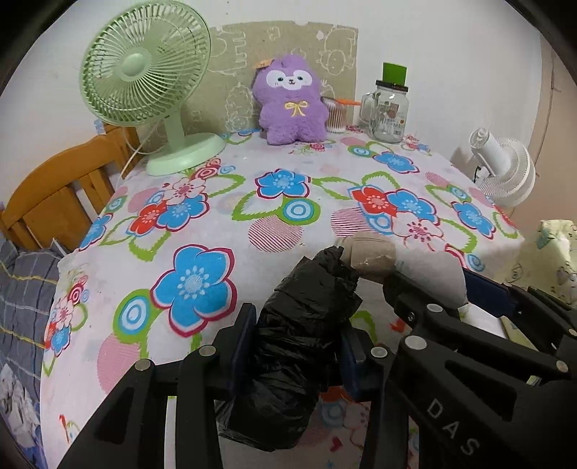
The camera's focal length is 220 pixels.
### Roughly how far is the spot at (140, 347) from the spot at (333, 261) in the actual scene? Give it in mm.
approx. 166 mm

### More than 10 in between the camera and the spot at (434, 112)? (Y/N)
Y

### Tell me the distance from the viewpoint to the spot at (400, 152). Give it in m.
approx. 0.384 m

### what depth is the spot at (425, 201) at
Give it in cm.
approx. 26.4 cm

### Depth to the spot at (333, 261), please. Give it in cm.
approx. 10.7 cm

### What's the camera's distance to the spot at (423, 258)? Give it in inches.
approx. 4.5 in

